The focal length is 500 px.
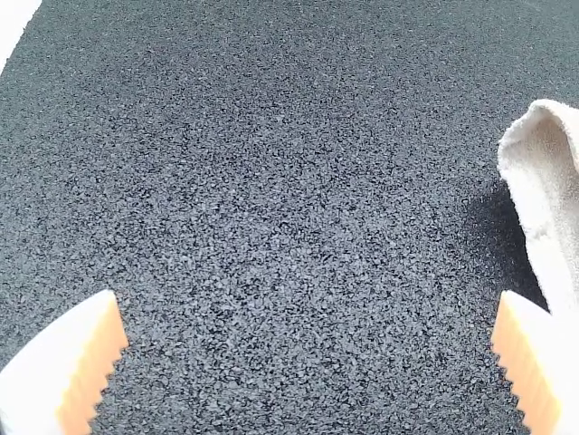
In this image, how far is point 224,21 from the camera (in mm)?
271

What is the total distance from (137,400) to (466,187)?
0.168 meters

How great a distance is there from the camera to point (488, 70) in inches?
10.87

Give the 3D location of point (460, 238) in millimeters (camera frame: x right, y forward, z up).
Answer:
(62, 206, -5)

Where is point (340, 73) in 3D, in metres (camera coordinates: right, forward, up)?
(0.013, 0.254, 0.081)

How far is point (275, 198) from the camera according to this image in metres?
0.206

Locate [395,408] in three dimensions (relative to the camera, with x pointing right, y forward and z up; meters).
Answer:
(0.028, 0.164, -0.064)

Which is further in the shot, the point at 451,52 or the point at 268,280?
the point at 451,52

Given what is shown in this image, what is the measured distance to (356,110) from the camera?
240mm

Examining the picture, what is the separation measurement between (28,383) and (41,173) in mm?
145

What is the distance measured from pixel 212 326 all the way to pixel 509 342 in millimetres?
107

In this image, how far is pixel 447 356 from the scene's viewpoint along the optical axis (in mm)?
177

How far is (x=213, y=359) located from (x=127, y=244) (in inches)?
2.31

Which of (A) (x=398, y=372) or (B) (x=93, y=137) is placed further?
(B) (x=93, y=137)

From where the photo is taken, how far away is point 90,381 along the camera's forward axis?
0.097m

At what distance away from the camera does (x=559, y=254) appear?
0.192 m

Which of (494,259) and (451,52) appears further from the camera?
(451,52)

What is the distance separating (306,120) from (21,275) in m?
0.150

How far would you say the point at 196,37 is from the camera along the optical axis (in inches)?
10.23

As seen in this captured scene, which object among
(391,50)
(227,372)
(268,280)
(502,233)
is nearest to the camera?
(227,372)

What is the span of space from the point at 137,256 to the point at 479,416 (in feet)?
0.477

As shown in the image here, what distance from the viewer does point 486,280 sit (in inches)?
7.75

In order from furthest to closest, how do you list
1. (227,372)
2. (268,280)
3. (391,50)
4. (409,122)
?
(391,50), (409,122), (268,280), (227,372)
